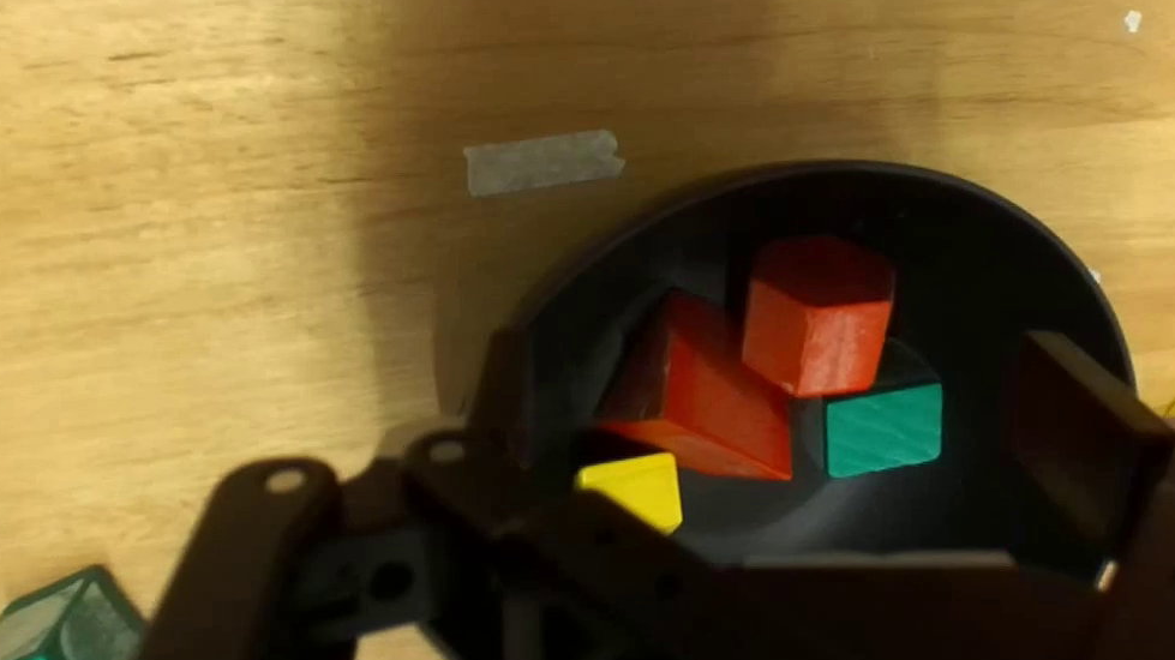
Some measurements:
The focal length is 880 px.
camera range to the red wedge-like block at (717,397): 22 cm
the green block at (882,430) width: 3 cm
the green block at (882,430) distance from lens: 23 cm
